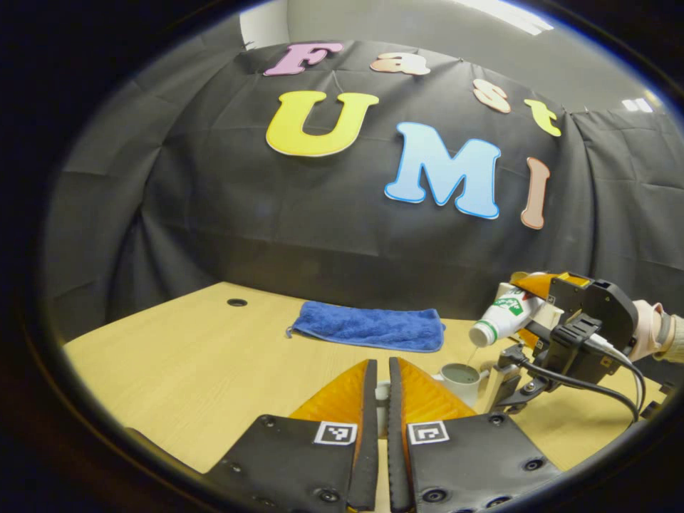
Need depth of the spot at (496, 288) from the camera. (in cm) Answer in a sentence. The range from the camera to the spot at (496, 288) is 64.4 centimetres.
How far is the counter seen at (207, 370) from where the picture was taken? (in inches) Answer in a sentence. The depth of the counter seen at (207, 370) is 9.9 inches.
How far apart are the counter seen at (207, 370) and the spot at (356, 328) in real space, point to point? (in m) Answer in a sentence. As the crow flies, the counter seen at (207, 370) to the spot at (356, 328) is 0.327 metres.
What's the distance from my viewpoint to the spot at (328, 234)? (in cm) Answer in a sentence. From the viewpoint of this photo, the spot at (328, 234) is 65.7 centimetres away.
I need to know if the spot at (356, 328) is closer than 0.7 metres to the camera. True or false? true
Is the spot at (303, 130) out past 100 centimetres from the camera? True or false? false
